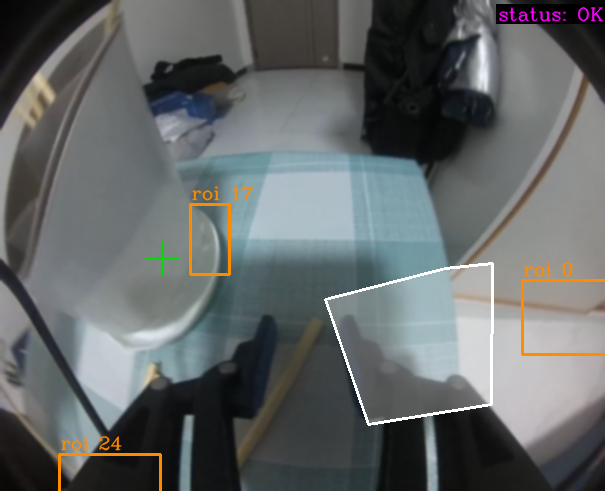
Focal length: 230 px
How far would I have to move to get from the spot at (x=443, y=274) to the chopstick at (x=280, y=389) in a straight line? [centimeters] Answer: 12 centimeters
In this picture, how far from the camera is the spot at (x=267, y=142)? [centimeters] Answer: 95 centimeters
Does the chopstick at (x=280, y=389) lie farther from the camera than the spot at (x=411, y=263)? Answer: no
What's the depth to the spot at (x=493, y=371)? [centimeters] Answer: 45 centimeters
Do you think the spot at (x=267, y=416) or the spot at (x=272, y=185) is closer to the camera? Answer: the spot at (x=267, y=416)
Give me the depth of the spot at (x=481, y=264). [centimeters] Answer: 31 centimeters
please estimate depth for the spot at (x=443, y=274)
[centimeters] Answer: 14 centimeters
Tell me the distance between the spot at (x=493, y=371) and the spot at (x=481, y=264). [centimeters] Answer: 41 centimeters
